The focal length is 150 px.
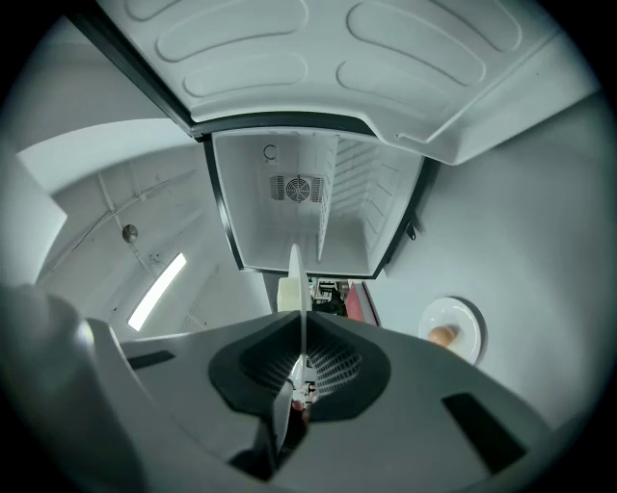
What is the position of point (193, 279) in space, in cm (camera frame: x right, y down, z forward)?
(-236.7, 77.1, 254.5)

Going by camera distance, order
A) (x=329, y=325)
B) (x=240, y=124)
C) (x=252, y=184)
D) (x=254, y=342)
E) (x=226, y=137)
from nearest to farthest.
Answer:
(x=254, y=342)
(x=329, y=325)
(x=240, y=124)
(x=226, y=137)
(x=252, y=184)

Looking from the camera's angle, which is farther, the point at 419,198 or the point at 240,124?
the point at 419,198

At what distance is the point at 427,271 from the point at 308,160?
45.3 cm

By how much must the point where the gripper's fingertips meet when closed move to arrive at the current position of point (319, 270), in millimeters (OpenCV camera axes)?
(46, 32, 342)

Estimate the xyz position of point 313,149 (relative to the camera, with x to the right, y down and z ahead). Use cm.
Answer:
(2.1, -28.8, 40.6)

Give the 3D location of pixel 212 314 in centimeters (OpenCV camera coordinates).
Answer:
(-244.4, 186.0, 317.5)

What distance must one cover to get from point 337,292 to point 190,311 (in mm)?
3049

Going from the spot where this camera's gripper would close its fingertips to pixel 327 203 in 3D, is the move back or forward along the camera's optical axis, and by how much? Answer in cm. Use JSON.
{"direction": "forward", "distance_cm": 23.8}

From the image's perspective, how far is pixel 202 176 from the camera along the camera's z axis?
2170 millimetres

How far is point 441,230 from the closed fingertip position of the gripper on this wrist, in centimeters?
32.9

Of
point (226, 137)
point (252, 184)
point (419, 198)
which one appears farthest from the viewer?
point (252, 184)

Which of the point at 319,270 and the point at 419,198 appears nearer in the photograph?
the point at 419,198

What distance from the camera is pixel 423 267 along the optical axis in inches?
11.44

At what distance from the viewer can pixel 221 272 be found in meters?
3.64

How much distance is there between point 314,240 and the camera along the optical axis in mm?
557

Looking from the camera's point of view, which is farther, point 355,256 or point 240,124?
point 355,256

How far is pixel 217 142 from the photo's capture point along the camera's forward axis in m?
0.23

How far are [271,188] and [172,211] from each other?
2.52 m

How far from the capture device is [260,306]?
470.6 cm

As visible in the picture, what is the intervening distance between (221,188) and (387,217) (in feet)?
1.37

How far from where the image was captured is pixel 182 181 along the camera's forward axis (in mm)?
2008

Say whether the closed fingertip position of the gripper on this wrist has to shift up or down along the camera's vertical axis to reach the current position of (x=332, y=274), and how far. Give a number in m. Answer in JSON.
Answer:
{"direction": "down", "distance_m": 0.048}

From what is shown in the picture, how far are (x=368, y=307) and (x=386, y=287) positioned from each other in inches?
5.33

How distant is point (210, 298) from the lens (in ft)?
10.27

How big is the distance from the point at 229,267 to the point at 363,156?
12.961 ft

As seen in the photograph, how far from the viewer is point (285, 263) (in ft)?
1.51
